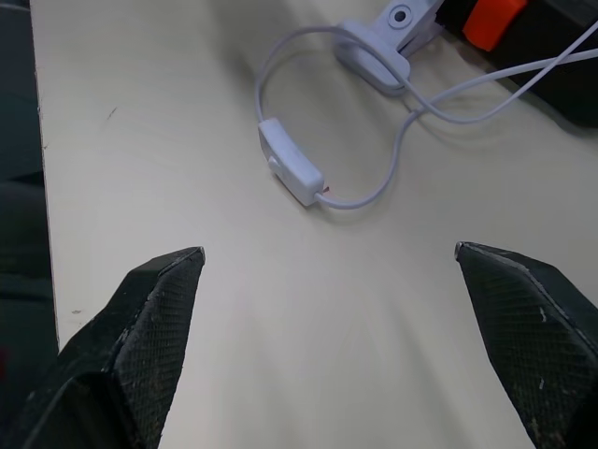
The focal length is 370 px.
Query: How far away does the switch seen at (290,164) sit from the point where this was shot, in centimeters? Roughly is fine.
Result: Approx. 22 centimeters.
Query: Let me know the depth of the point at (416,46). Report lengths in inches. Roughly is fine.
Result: Approx. 12 inches.
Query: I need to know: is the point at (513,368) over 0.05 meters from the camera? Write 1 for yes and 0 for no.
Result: 1
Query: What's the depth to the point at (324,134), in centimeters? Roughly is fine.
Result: Approx. 26 centimeters.
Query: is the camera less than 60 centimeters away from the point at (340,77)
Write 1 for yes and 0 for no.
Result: 1
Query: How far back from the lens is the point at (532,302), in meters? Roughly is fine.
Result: Approx. 0.07 meters.
